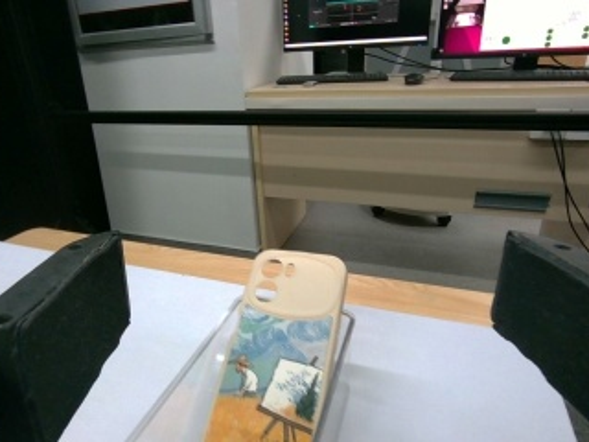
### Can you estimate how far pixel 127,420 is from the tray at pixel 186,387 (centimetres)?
8.6 centimetres or so.

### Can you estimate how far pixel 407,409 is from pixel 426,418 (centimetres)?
1.4 centimetres or so.

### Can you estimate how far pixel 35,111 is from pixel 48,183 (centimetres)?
27.7 centimetres or so.

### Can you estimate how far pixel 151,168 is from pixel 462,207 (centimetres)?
127.2 centimetres or so.

